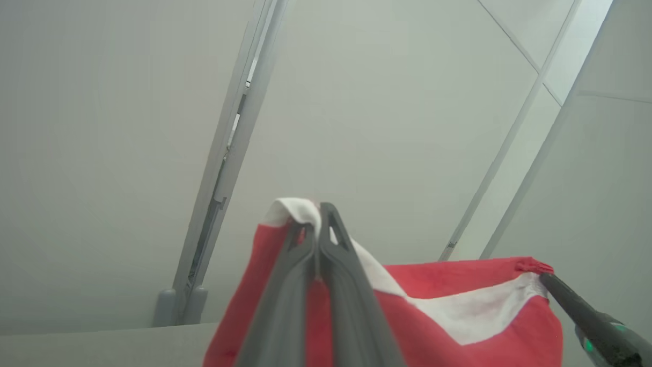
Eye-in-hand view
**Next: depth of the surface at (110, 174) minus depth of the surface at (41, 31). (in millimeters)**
I'd say 114 millimetres.

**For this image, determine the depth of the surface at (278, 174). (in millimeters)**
Somewhere near 670 millimetres.

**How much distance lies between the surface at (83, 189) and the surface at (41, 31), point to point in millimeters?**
They're about 260 millimetres apart.

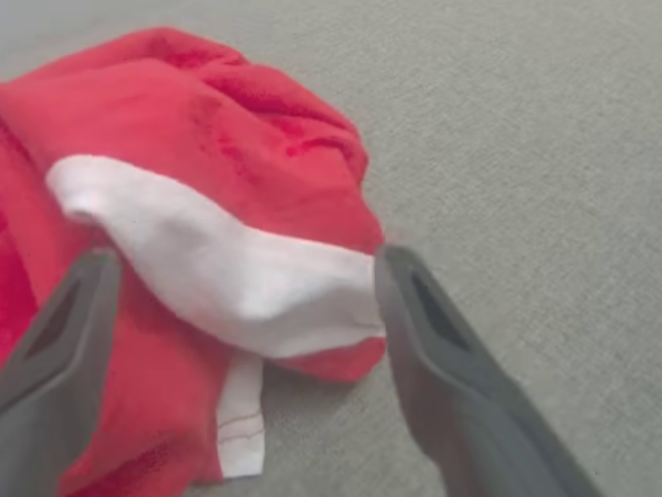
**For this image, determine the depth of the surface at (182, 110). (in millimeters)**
Somewhere near 124 millimetres.

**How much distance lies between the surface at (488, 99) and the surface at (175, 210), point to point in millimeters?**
They're about 243 millimetres apart.

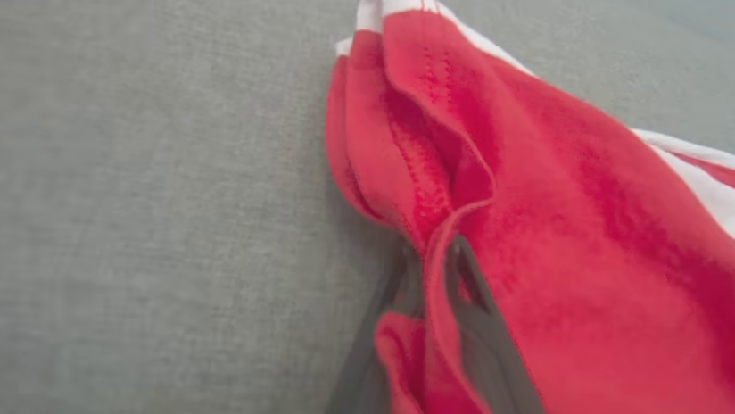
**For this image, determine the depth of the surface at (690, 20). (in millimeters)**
Somewhere near 592 millimetres.

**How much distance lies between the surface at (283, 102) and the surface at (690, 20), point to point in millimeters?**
They're about 725 millimetres apart.

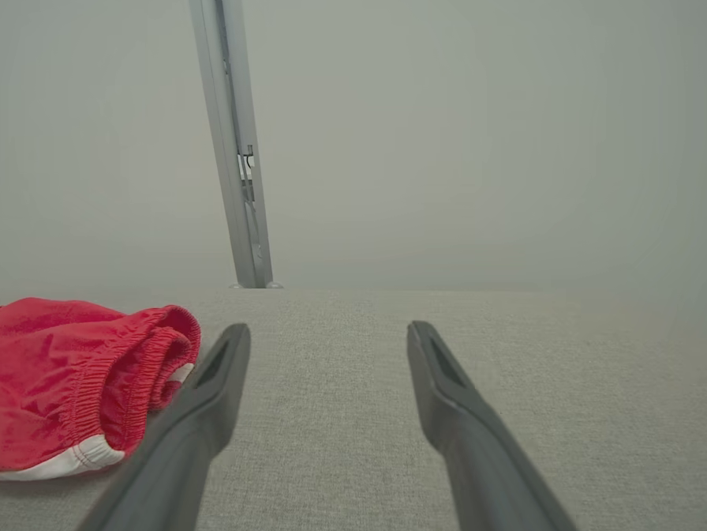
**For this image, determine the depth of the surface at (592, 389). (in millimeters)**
Somewhere near 290 millimetres.

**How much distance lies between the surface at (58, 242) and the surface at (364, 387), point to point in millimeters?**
They're about 778 millimetres apart.

